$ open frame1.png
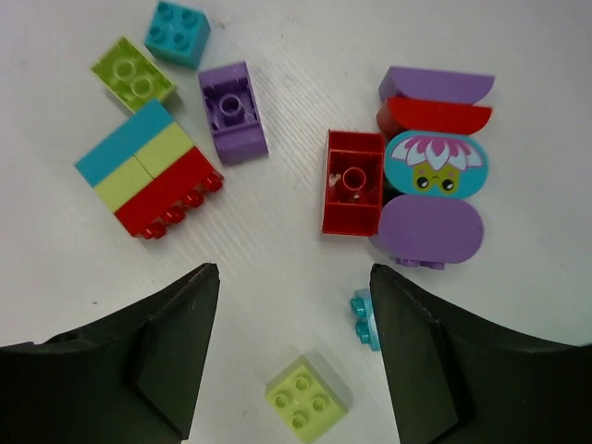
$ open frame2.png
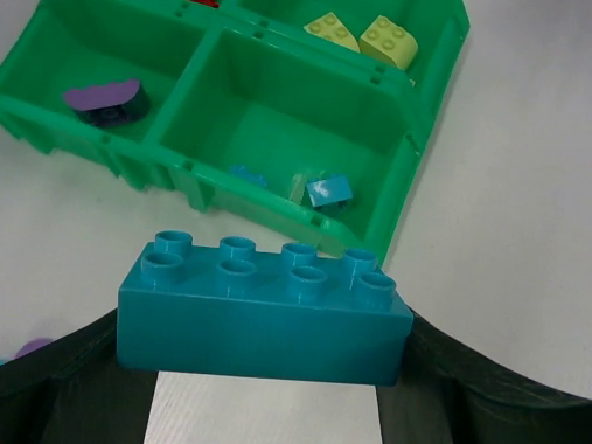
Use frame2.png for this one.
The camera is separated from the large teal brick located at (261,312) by 0.10 meters.
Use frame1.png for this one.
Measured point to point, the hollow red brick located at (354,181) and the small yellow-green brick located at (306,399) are 0.13 meters apart.
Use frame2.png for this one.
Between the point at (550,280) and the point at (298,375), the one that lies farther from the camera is the point at (550,280).
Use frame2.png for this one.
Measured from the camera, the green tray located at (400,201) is 0.34 meters away.
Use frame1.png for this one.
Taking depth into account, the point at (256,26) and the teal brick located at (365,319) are 0.21 meters apart.
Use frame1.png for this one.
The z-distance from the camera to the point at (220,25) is 0.25 meters.
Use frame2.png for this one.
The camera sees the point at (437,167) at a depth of 0.39 meters.
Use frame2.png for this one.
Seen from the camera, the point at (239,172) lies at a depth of 0.34 meters.
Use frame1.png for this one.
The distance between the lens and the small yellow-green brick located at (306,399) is 0.22 meters.
